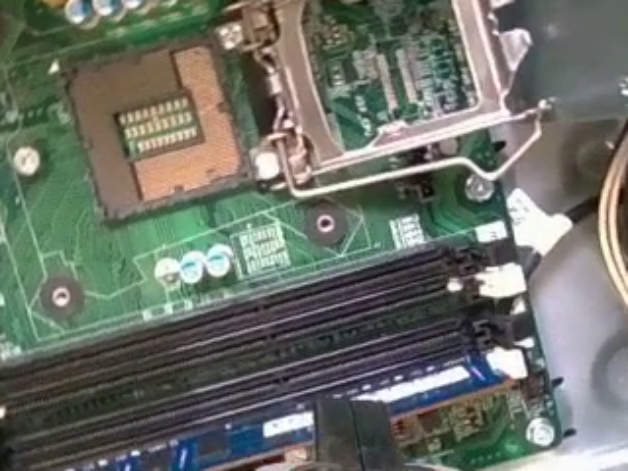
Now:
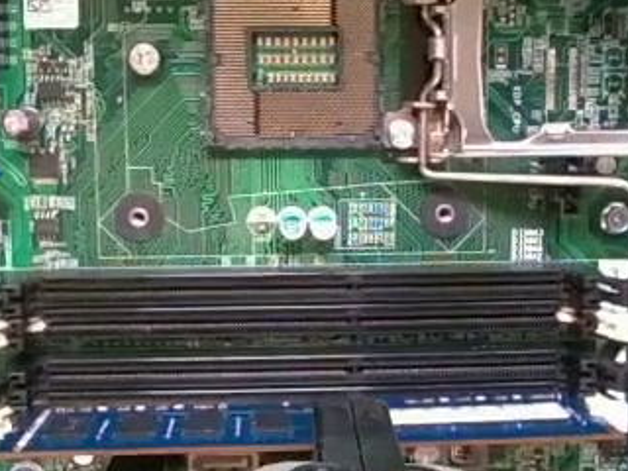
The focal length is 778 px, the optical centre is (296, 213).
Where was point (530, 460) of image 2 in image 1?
[465, 419]
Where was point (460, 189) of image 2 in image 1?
[333, 199]
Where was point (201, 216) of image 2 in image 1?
[114, 282]
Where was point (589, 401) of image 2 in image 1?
[489, 357]
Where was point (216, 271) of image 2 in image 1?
[141, 326]
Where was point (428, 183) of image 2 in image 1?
[303, 201]
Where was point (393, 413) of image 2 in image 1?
hidden
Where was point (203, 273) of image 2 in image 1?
[129, 330]
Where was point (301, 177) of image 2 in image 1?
[191, 225]
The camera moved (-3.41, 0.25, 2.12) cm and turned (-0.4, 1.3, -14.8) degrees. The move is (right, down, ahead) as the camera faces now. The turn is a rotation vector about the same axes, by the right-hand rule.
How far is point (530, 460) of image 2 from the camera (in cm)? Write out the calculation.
Same point in image 1: (465, 419)
Lens distortion: small
Corrected for the turn = (465, 419) rotated by (0.4, -1.3, 14.8) degrees = (389, 446)
Shift in x = 389 - 530 = -141 px
Pixels from centre = 389 - 296 = 93 px
Depth = (focal length * move right - pixels from centre * move ahead) / shift = (778 * (-3.41) - 93 * 2.12) / (-141) = (-2652.98 - 197.16) / (-141) = -2850.14 / (-141) = 20.2 cm
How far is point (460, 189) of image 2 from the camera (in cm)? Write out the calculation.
Same point in image 1: (333, 199)
Lens distortion: small
Corrected for the turn = (333, 199) rotated by (0.4, -1.3, 14.8) degrees = (319, 201)
Shift in x = 319 - 460 = -141 px
Pixels from centre = 319 - 296 = 23 px
Depth = (focal length * move right - pixels from centre * move ahead) / shift = (778 * (-3.41) - 23 * 2.12) / (-141) = (-2652.98 - 48.76) / (-141) = -2701.74 / (-141) = 19.2 cm
